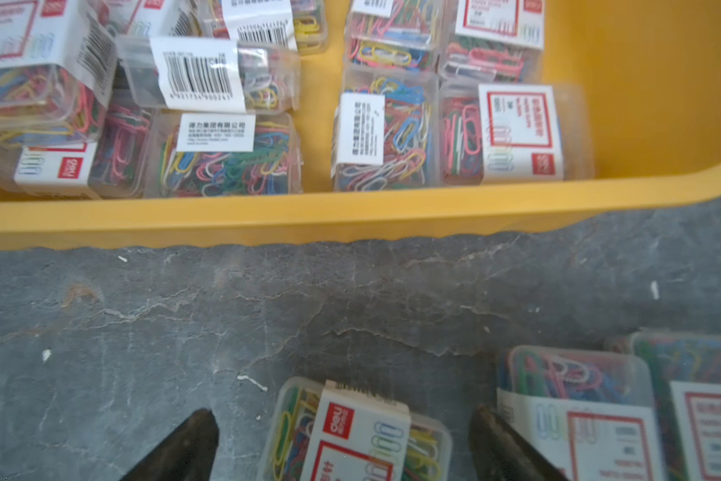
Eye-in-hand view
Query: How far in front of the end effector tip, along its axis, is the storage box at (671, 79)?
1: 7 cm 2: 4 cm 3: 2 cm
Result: 1
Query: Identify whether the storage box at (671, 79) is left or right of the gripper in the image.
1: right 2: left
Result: 1
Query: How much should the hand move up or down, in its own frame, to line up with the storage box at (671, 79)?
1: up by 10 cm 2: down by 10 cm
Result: 1
